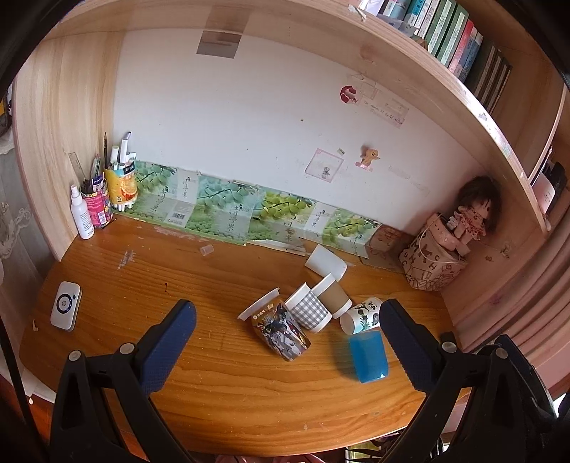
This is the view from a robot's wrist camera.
The image puts point x=220, y=177 at a depth of 50.0 cm.
The image puts point x=280, y=144 at a depth of 44.9 cm.
The image puts point x=387, y=386 at a depth of 35.0 cm.
